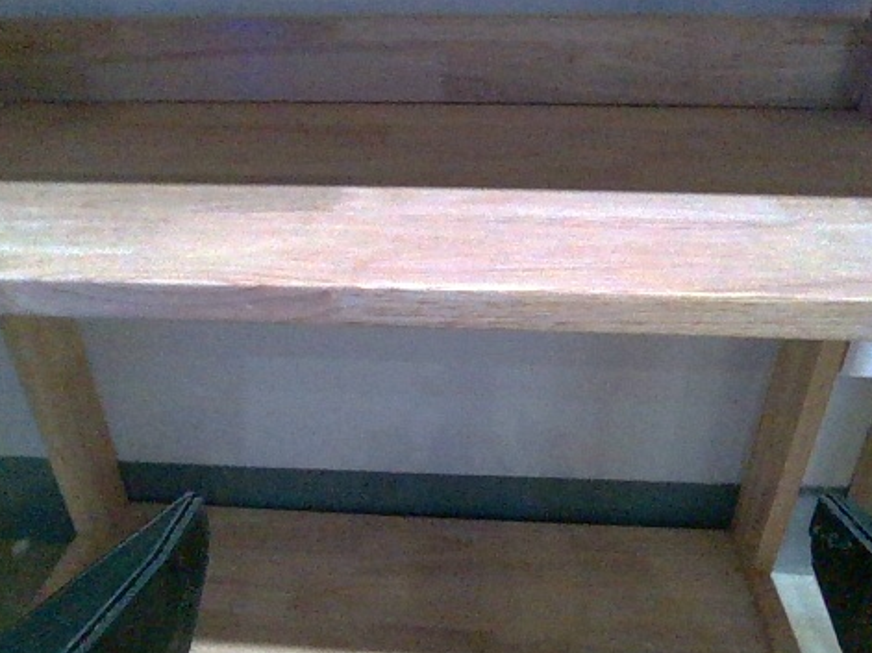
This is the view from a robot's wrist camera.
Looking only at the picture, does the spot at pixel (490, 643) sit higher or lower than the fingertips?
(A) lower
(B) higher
(A) lower
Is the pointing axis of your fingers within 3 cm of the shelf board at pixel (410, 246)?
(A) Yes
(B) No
(B) No
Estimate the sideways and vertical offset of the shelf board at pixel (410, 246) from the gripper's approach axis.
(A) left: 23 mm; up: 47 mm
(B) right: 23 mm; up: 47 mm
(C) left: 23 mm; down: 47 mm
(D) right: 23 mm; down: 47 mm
(C) left: 23 mm; down: 47 mm
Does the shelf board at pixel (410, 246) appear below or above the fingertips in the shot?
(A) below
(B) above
(B) above
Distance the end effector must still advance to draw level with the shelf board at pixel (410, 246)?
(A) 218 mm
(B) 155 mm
(A) 218 mm
